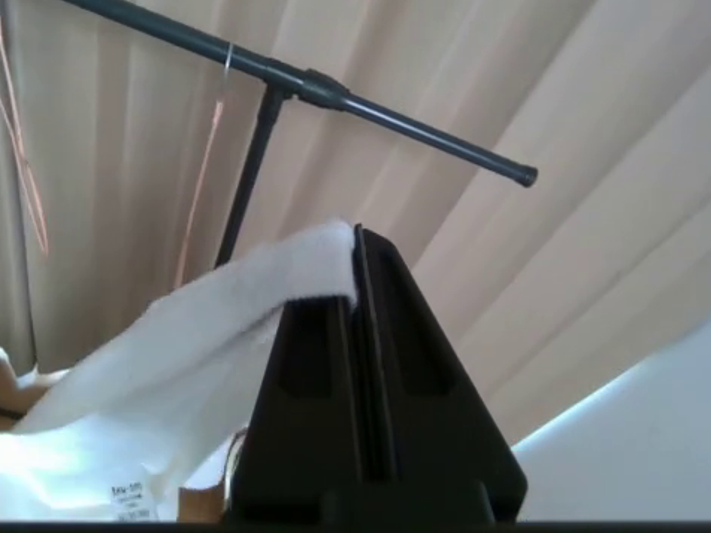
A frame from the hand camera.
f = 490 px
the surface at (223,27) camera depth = 71 cm
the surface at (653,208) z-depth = 88 cm
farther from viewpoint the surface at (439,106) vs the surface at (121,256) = the surface at (121,256)
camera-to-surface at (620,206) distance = 88 cm
